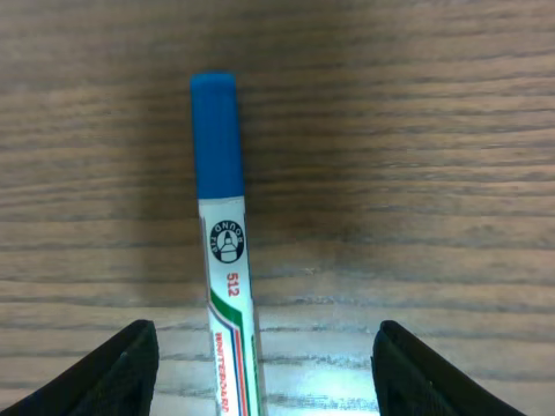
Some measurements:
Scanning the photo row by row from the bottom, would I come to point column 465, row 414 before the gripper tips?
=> Yes.
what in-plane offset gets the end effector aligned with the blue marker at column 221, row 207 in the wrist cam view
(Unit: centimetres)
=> 1.1 cm left, then 2.2 cm up.
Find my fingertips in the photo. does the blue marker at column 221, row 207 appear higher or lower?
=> Higher.
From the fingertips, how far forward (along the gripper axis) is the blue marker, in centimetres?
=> 3.2 cm.
